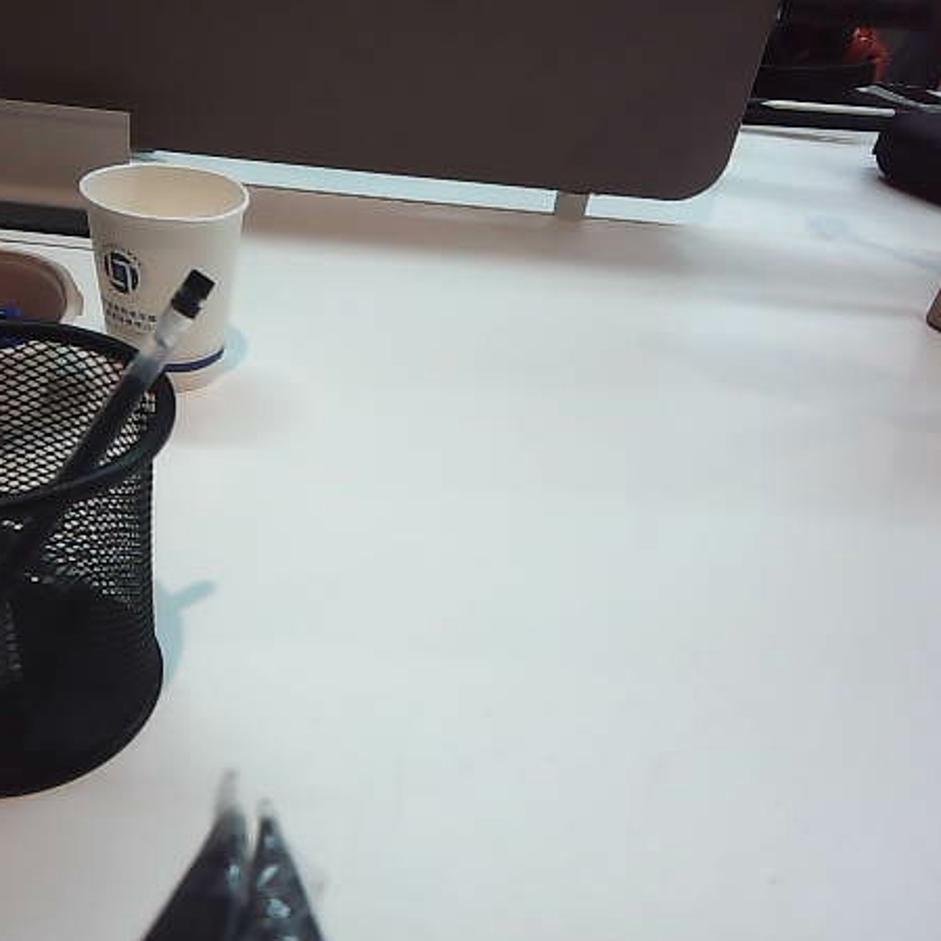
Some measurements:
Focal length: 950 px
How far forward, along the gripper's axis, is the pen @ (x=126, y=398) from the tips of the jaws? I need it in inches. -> That'd be 5.9 in.
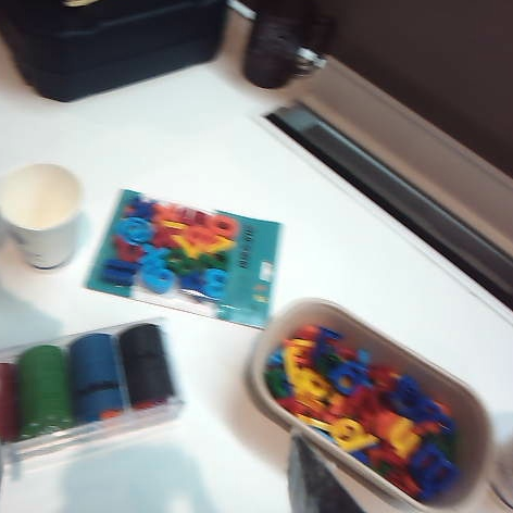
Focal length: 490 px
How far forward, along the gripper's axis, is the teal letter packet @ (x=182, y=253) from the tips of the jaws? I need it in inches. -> That'd be 13.7 in.
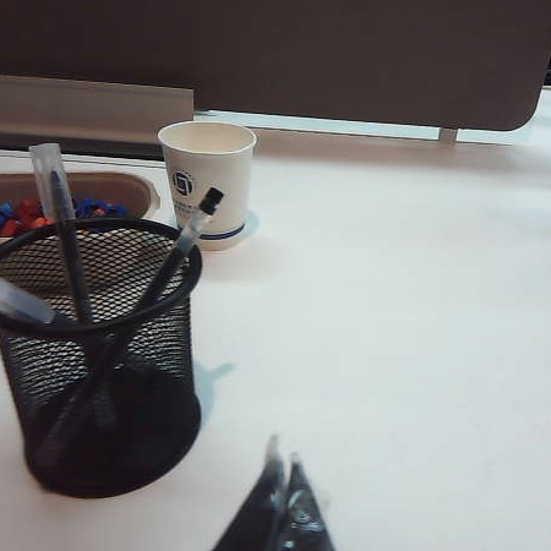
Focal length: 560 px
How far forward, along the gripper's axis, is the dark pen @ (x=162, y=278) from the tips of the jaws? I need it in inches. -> That'd be 5.5 in.
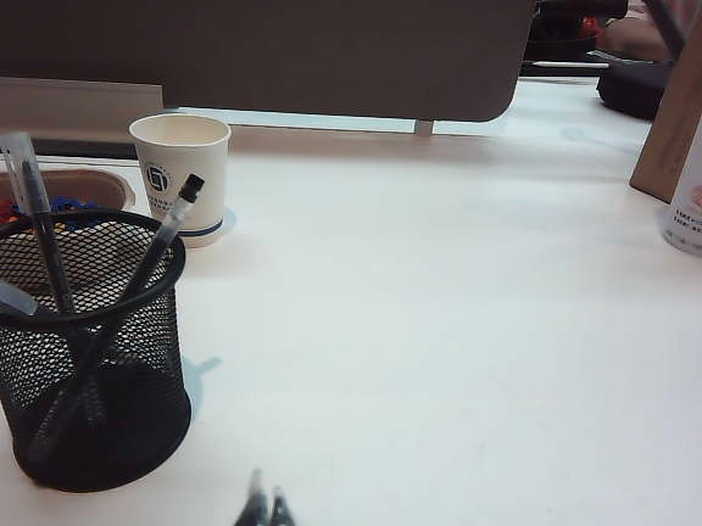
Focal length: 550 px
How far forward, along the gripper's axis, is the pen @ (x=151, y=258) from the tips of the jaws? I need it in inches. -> That'd be 5.8 in.
